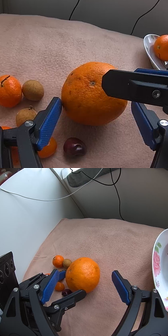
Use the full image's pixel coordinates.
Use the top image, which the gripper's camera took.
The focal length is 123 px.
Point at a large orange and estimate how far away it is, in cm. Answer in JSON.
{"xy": [94, 93], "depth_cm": 10.6}
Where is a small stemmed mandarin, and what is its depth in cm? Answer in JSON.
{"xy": [7, 91], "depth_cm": 10.1}
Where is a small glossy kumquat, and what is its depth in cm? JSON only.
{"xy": [48, 149], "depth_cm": 9.1}
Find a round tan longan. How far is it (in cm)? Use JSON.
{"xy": [33, 90], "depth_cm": 12.1}
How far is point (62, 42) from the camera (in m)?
0.204
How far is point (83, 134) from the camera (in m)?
0.126
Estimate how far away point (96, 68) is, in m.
0.121
